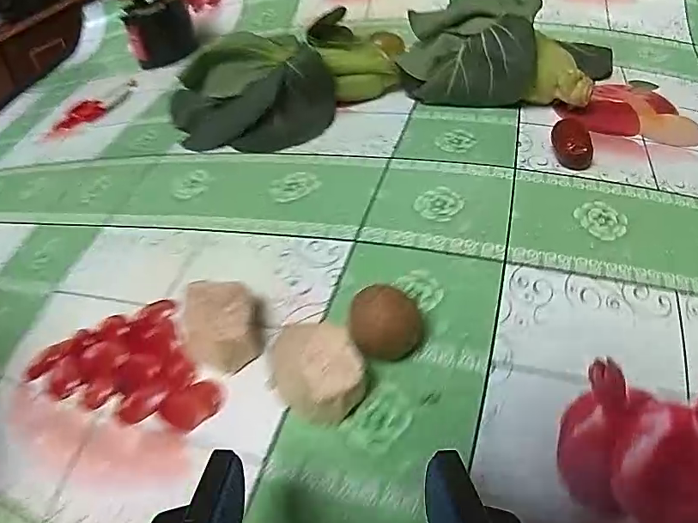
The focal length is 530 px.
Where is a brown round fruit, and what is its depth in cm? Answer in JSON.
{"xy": [386, 321], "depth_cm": 15.8}
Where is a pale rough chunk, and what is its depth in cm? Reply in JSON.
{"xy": [314, 360], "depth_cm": 15.5}
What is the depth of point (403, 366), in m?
0.169
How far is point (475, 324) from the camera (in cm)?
17.4
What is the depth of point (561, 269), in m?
0.182
